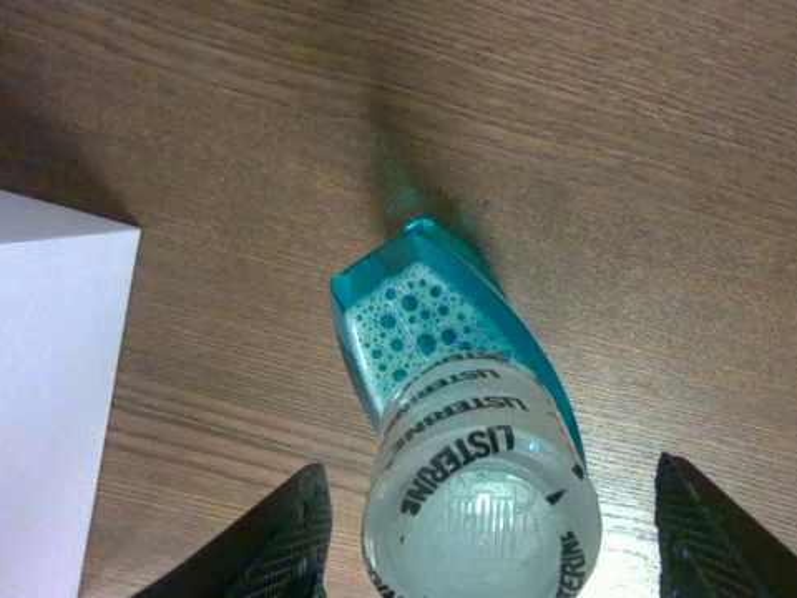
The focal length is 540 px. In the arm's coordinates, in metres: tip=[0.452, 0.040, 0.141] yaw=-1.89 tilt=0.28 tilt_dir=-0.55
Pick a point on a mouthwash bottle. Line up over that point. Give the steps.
Mouthwash bottle: at (442, 359)
Spot straight below the gripper: (470, 495)
Gap right in the picture ≈ -0.005 m
Gap up in the picture ≈ 0.025 m
Picture right, in the arm's axes = (cos(yaw), sin(yaw)) = (cos(-1.89), sin(-1.89)) = (-0.314, -0.949)
Picture up, in the arm's axes = (-sin(yaw), cos(yaw)) = (0.949, -0.314)
Move = gap right × picture right + gap up × picture up = -0.005 × (-0.314, -0.949) + 0.025 × (0.949, -0.314) = (0.025, -0.003) m
New position = tip + move = (0.452, 0.040) + (0.025, -0.003) = (0.477, 0.037) m
Length of the move = √(0.025² + (-0.003)²) = 0.025 m
Lined up before moving (within 0.02 m)? 0.025 ≥ 0.02, so no
